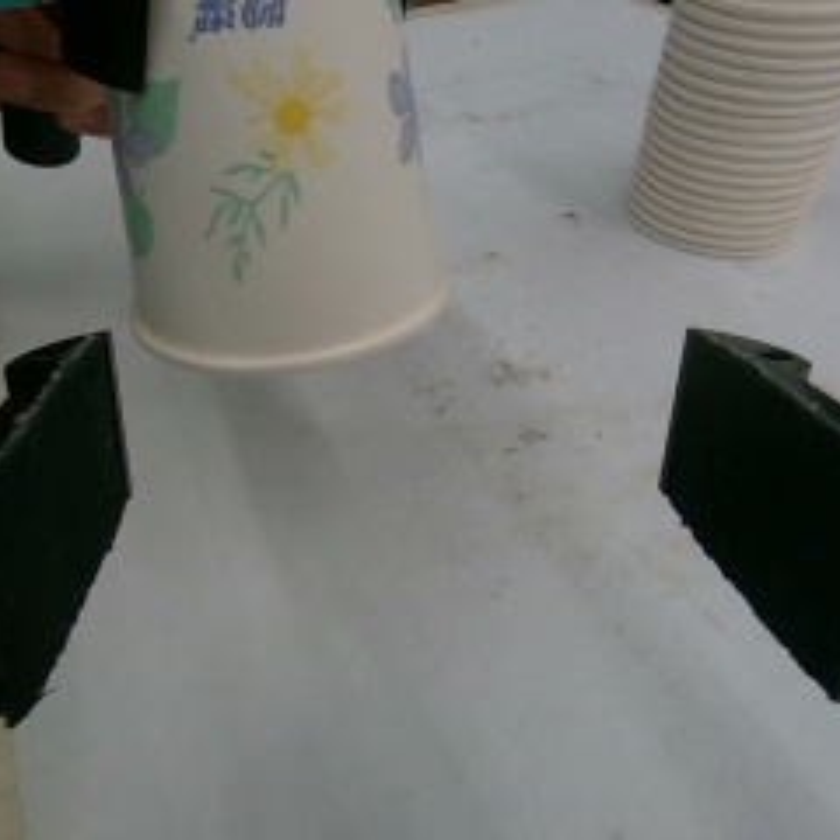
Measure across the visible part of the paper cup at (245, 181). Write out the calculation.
True size ≈ 5.6 cm
Opposite edges: (123, 195), (419, 163)
Size in pixels = √((419 − 123)² + (195 − 163)²) = 298 px
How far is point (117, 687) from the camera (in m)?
0.18
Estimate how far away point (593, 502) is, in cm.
21.8
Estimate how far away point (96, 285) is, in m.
0.32
